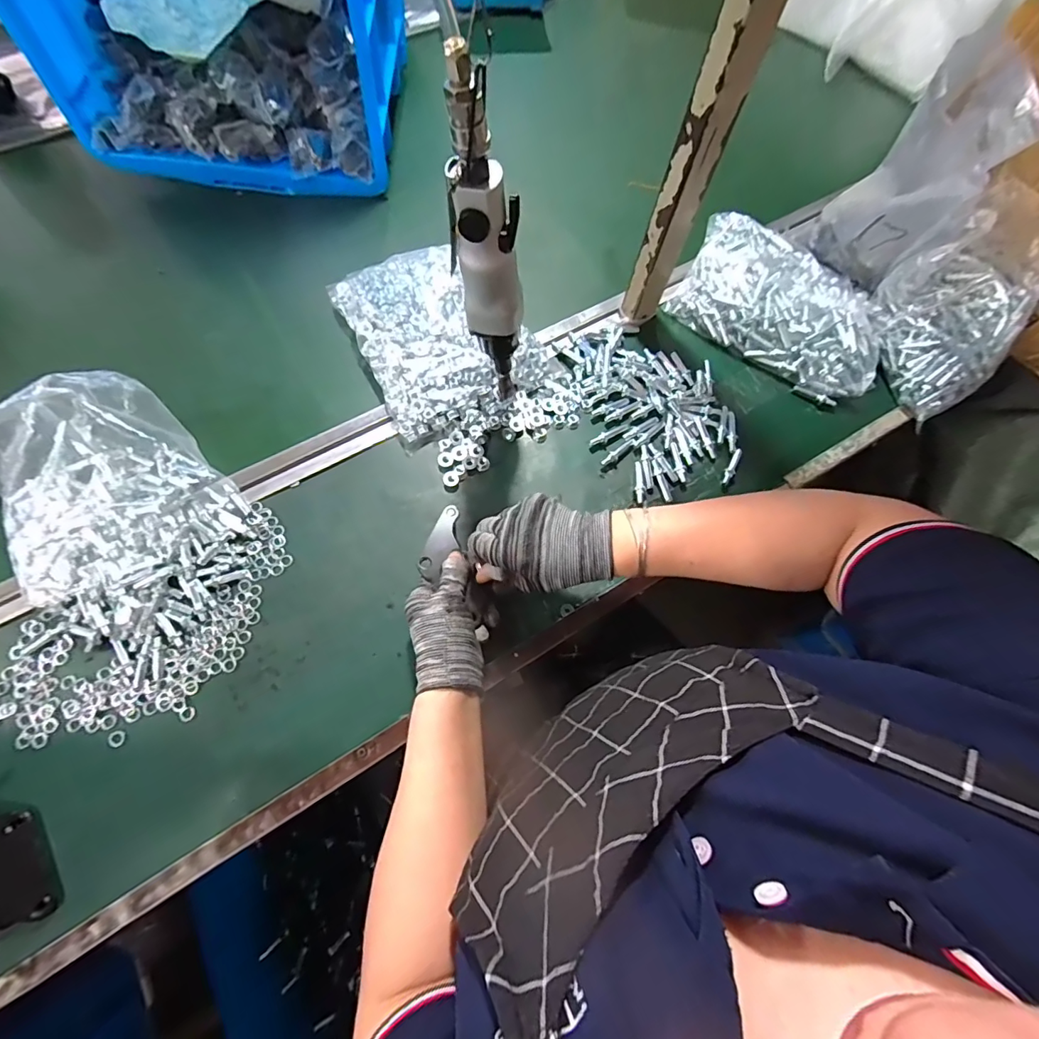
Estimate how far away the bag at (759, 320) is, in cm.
60.2
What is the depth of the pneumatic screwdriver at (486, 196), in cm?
40.1
